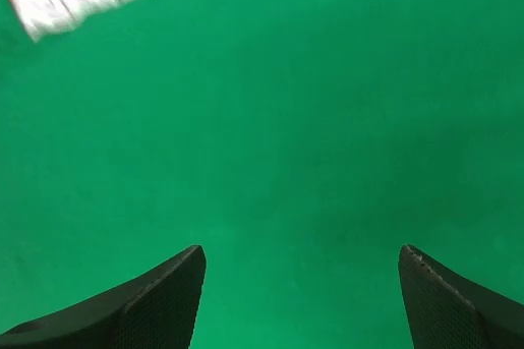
Q1. Please estimate the fingertips' distance from the green cloth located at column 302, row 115.
a: 3.1 inches b: 1.9 inches c: 5.2 inches d: 8.5 inches
A1. c: 5.2 inches

